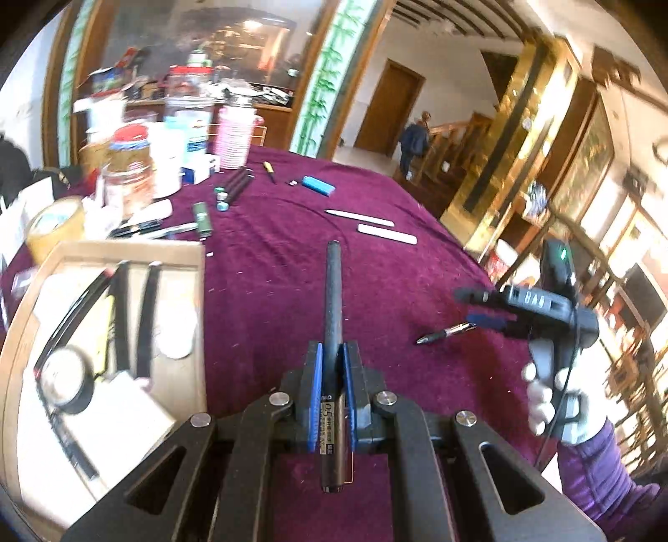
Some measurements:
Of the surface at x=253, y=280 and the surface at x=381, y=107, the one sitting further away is the surface at x=381, y=107.
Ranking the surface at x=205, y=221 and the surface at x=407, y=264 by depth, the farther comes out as the surface at x=407, y=264.
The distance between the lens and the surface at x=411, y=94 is 152.8 inches.
